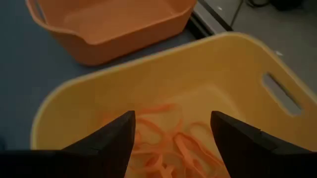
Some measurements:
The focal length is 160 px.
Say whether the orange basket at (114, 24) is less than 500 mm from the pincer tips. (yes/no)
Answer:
Yes
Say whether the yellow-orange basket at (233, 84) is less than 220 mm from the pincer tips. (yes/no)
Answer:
Yes
